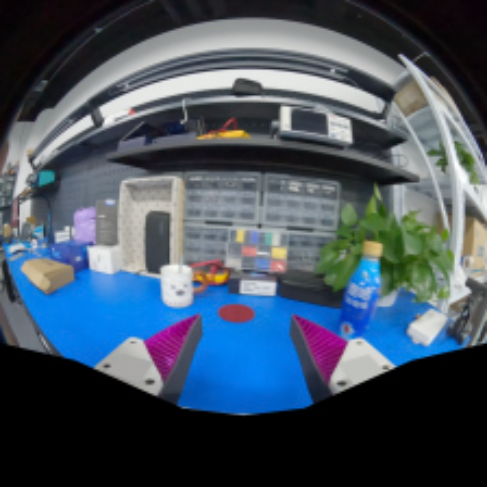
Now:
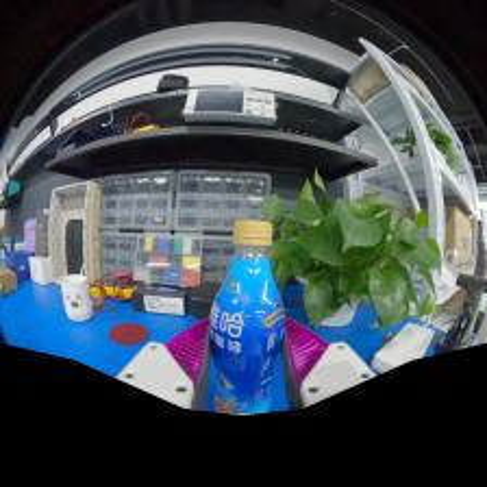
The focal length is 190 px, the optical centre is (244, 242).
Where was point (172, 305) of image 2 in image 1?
[266, 288]
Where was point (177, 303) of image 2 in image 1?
[270, 286]
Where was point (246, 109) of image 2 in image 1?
[331, 133]
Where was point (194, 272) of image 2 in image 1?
[282, 261]
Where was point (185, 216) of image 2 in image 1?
[272, 213]
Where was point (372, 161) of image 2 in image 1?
[415, 179]
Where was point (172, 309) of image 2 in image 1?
[265, 291]
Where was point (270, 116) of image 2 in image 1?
[348, 140]
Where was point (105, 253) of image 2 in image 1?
[188, 242]
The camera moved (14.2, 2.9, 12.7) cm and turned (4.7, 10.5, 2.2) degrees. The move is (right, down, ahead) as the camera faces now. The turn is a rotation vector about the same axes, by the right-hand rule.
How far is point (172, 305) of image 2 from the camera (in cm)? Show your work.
Same point in image 1: (266, 288)
Lens distortion: too large to triangulate
Depth ≈ 41.8 cm
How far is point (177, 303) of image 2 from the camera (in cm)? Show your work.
Same point in image 1: (270, 286)
Lens distortion: too large to triangulate
Depth ≈ 41.9 cm
